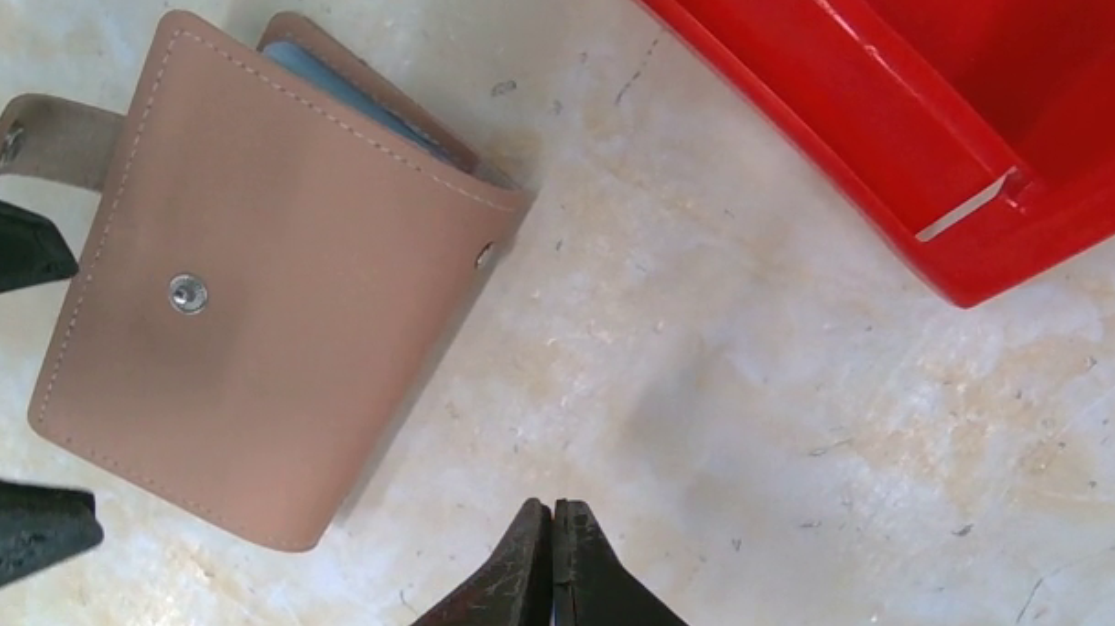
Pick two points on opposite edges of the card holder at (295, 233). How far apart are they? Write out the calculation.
Real size ≈ 10.3 cm
Edges: (0, 118), (416, 378)
Size in pixels = √((416 - 0)² + (378 - 118)²) = 491 px
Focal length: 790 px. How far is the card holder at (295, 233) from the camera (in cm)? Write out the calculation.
Depth = focal length · real size / size in pixels = 790 · 10.3 / 491 = 16.6 cm
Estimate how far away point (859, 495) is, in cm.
18.0
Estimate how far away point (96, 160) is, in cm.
18.0
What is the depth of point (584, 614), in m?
0.09
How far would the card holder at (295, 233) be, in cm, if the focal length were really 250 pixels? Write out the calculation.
Depth = focal length · real size / size in pixels = 250 · 10.3 / 491 = 5.2 cm
